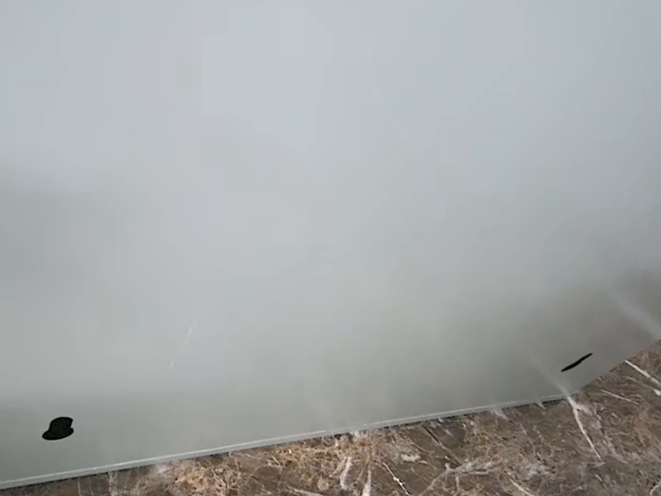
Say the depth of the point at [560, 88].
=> 197 millimetres
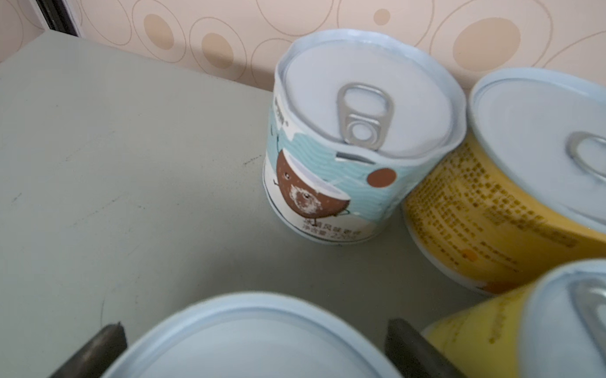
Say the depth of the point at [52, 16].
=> 452 millimetres
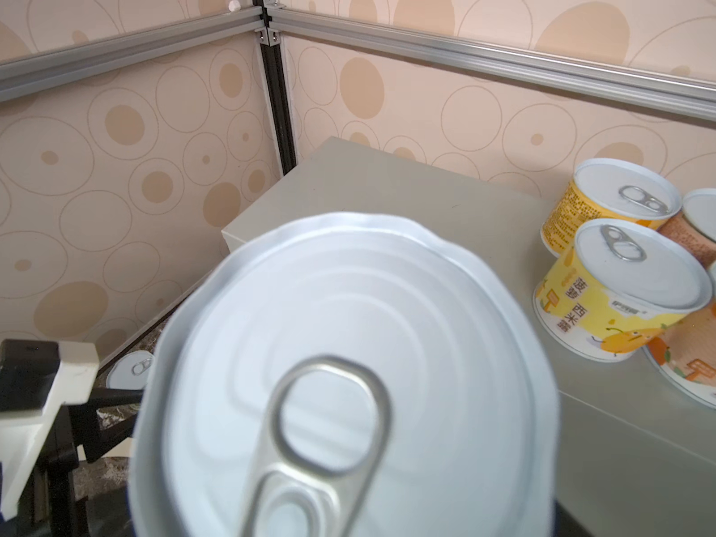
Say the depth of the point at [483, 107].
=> 500 millimetres
